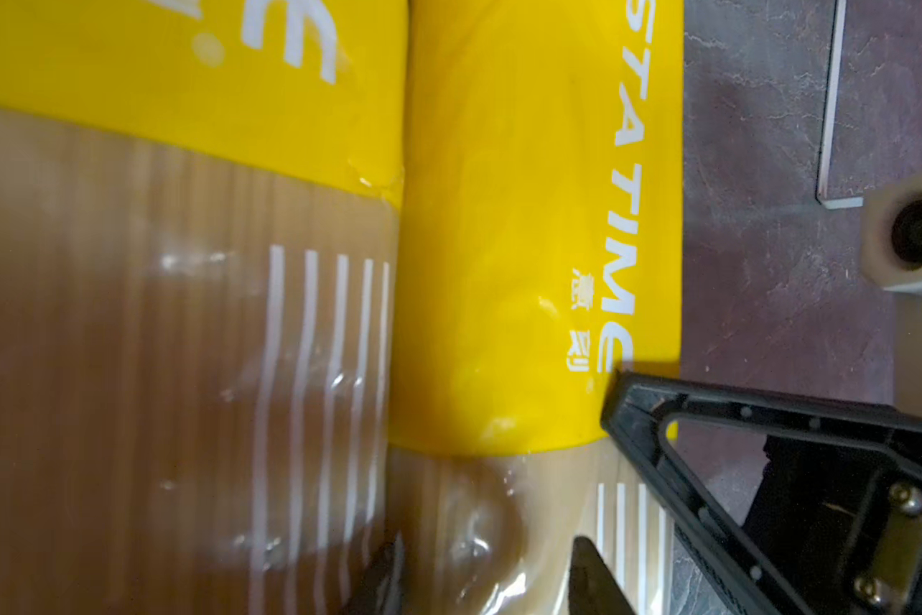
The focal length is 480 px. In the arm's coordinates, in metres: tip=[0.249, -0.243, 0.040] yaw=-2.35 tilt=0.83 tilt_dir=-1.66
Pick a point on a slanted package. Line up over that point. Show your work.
Slanted package: pixel (107, 52)
Going straight down, the gripper lands at: (484, 560)
Error right in the picture ≈ -0.060 m
Error up in the picture ≈ 0.077 m
Picture right, in the arm's axes = (cos(yaw), sin(yaw)) = (cos(-2.35), sin(-2.35)) = (-0.703, -0.711)
Picture up, in the arm's axes = (-sin(yaw), cos(yaw)) = (0.711, -0.703)
Move = error right * picture right + error up * picture up = -0.060 * (-0.703, -0.711) + 0.077 * (0.711, -0.703) = (0.097, -0.011) m
Target = tip + move = (0.249, -0.243) + (0.097, -0.011) = (0.346, -0.254) m
Distance to move = sqrt(0.097^2 + (-0.011)^2) = 0.098 m
Lined up before moving (within 0.02 m)? 0.098 >= 0.02, so no
